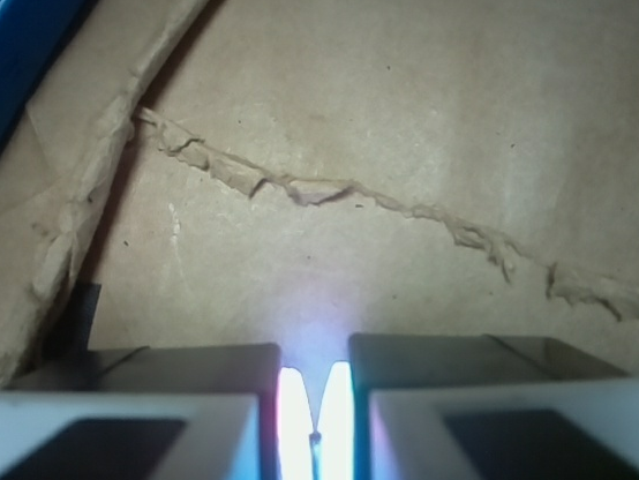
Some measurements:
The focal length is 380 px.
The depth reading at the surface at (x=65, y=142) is 7.0 cm.
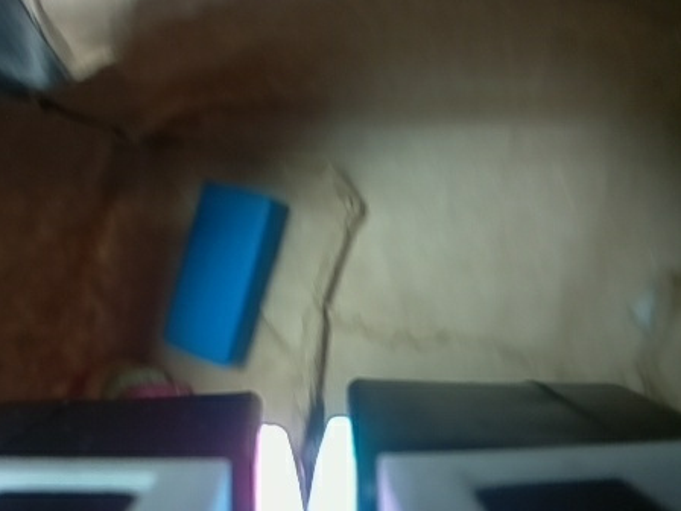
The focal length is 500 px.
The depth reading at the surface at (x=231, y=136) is 20.0 cm.
